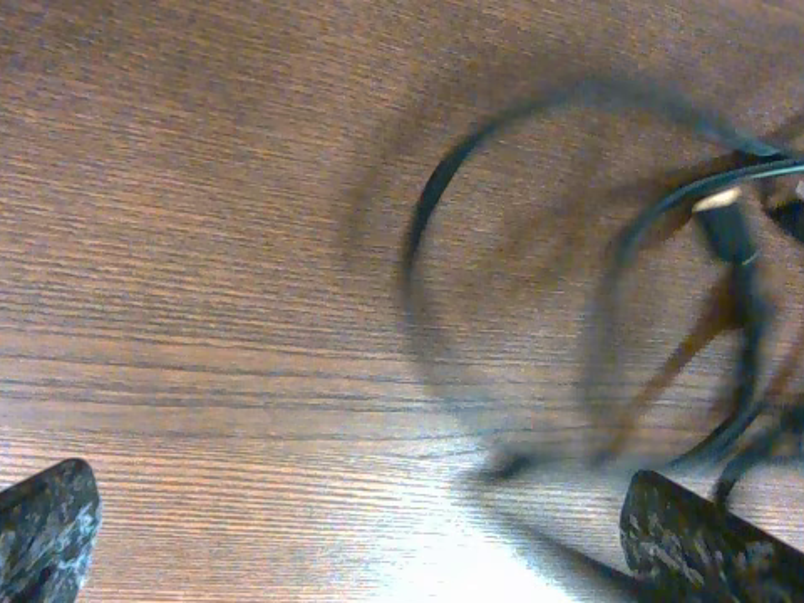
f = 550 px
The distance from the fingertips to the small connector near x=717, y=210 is 18.0 centimetres.
